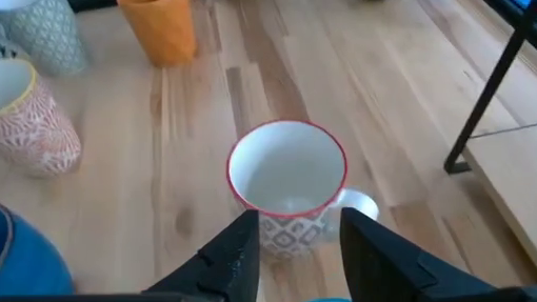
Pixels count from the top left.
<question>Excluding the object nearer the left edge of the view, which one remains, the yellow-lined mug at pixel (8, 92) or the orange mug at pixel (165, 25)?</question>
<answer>the orange mug</answer>
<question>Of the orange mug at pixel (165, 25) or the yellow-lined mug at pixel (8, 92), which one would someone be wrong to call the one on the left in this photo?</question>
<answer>the orange mug</answer>
